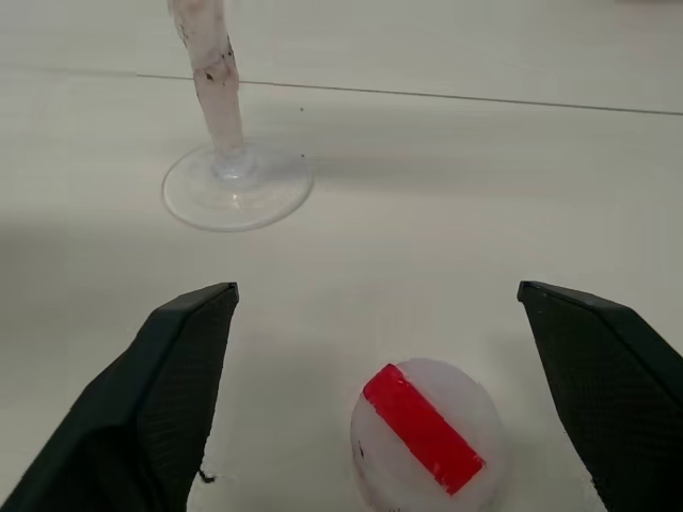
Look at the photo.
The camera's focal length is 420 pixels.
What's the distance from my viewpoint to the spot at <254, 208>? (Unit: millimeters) approximately 208 millimeters
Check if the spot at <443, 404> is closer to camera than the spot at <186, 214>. yes
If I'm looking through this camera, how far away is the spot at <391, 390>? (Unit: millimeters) approximately 117 millimeters
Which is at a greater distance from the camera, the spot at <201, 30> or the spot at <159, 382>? the spot at <201, 30>
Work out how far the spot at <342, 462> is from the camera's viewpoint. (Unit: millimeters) approximately 118 millimeters
